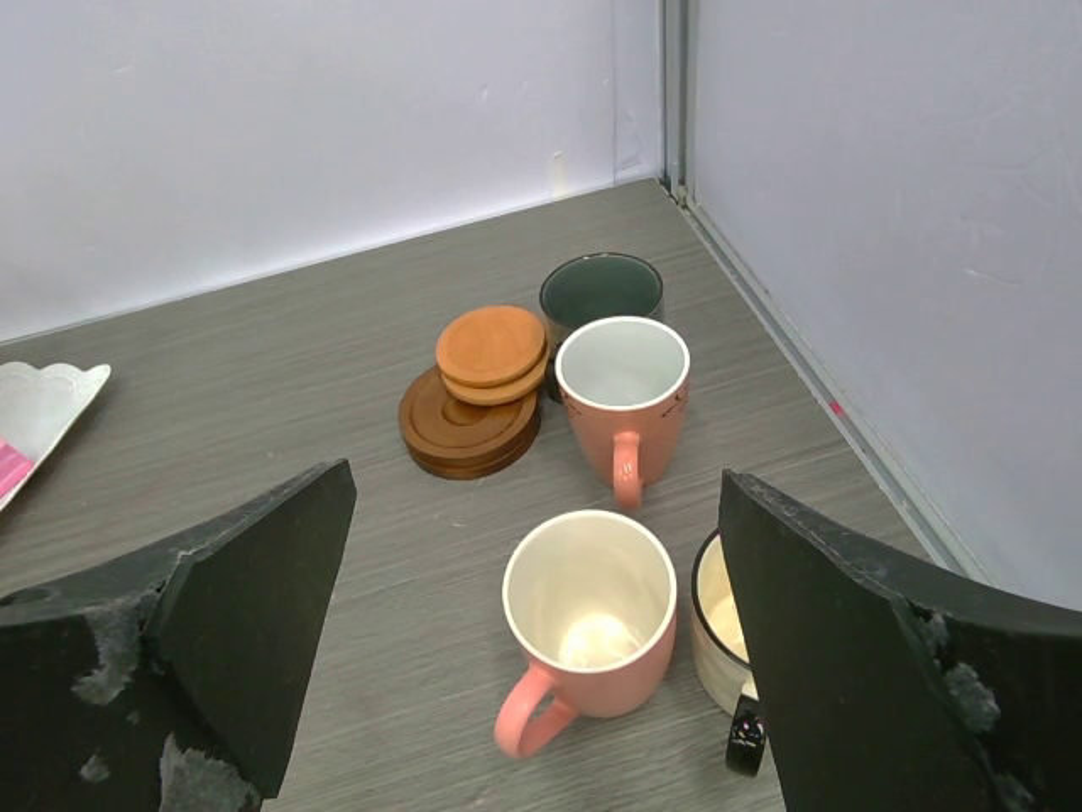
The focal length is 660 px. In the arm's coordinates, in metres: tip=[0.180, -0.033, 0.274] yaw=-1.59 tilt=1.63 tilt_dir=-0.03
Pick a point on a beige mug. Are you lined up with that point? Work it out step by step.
Beige mug: pixel (719, 650)
Where the gripper would land, going straight down: (624, 787)
Error right in the image ~ 0.053 m
Error up in the image ~ 0.039 m
Image right, in the arm's axes = (cos(yaw), sin(yaw)) = (cos(-1.59), sin(-1.59)) = (-0.019, -1.000)
Image up, in the arm's axes = (-sin(yaw), cos(yaw)) = (1.000, -0.019)
Move = error right * image right + error up * image up = 0.053 * (-0.019, -1.000) + 0.039 * (1.000, -0.019) = (0.038, -0.054) m
Target = tip + move = (0.180, -0.033) + (0.038, -0.054) = (0.218, -0.087) m
Distance to move = sqrt(0.038**2 + (-0.054)**2) = 0.066 m
Lined up (within 0.02 m)? 0.066 >= 0.02, so no
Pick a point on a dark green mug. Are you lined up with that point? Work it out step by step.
Dark green mug: pixel (595, 286)
Where the gripper would land, going straight down: (624, 787)
Error right in the image ~ 0.009 m, ignoring height (the point only appears left of the landing spot because of the viewpoint)
Error up in the image ~ 0.326 m
Image right, in the arm's axes = (cos(yaw), sin(yaw)) = (cos(-1.59), sin(-1.59)) = (-0.019, -1.000)
Image up, in the arm's axes = (-sin(yaw), cos(yaw)) = (1.000, -0.019)
Move = error right * image right + error up * image up = 0.009 * (-0.019, -1.000) + 0.326 * (1.000, -0.019) = (0.326, -0.015) m
Target = tip + move = (0.180, -0.033) + (0.326, -0.015) = (0.506, -0.048) m
Distance to move = sqrt(0.326**2 + (-0.015)**2) = 0.326 m
Lined up (within 0.02 m)? 0.326 >= 0.02, so no
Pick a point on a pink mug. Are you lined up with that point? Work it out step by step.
Pink mug: pixel (592, 579)
Where the gripper would land, going straight down: (624, 787)
Error right in the image ~ -0.006 m
Error up in the image ~ 0.090 m
Image right, in the arm's axes = (cos(yaw), sin(yaw)) = (cos(-1.59), sin(-1.59)) = (-0.019, -1.000)
Image up, in the arm's axes = (-sin(yaw), cos(yaw)) = (1.000, -0.019)
Move = error right * image right + error up * image up = -0.006 * (-0.019, -1.000) + 0.090 * (1.000, -0.019) = (0.090, 0.004) m
Target = tip + move = (0.180, -0.033) + (0.090, 0.004) = (0.270, -0.029) m
Distance to move = sqrt(0.090**2 + 0.004**2) = 0.090 m
Lined up (within 0.02 m)? 0.090 >= 0.02, so no
